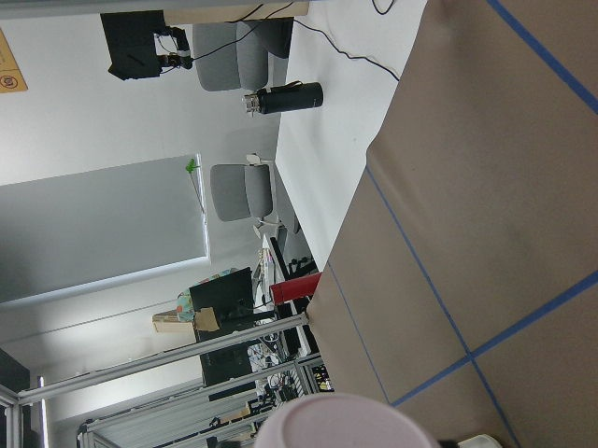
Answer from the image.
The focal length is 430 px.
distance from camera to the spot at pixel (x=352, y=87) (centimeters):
107.1
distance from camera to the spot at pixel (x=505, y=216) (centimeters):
54.2
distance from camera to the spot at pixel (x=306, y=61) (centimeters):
131.1
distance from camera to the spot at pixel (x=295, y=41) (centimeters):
135.9
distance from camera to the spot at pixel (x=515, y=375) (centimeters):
58.7
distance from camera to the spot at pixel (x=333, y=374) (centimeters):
138.4
